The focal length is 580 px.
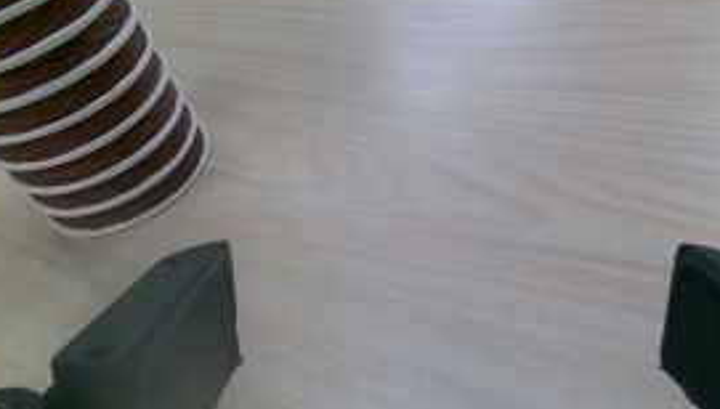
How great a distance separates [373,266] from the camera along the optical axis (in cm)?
22.4

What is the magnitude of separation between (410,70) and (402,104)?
1.20 inches

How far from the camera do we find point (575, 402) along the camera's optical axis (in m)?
0.167

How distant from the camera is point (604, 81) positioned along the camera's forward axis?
0.877 feet

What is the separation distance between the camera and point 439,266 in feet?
0.707

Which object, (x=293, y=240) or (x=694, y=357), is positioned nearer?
(x=694, y=357)

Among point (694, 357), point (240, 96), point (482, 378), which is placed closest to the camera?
point (694, 357)

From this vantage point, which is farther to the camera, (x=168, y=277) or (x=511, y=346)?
(x=511, y=346)

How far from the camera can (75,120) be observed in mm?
233

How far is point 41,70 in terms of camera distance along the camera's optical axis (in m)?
0.220

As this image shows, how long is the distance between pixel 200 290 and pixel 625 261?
16.2cm

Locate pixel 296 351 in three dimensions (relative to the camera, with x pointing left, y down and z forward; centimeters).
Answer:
(2.2, 5.3, 20.5)

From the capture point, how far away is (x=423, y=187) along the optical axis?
24.7 cm

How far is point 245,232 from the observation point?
0.254 metres

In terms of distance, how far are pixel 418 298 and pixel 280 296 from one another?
0.055 metres

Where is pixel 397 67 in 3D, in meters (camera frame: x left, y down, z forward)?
(-0.021, -0.073, 0.315)

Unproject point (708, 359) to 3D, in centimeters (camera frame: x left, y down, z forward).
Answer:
(-5.3, 2.3, 8.2)

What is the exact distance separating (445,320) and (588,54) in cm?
16.6

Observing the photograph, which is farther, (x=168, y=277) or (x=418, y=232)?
(x=418, y=232)

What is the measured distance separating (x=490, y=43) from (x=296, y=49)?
11.6cm

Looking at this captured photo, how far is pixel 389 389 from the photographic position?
0.609 ft

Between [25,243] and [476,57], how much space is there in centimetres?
24.3

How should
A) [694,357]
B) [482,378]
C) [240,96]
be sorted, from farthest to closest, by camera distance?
[240,96]
[482,378]
[694,357]
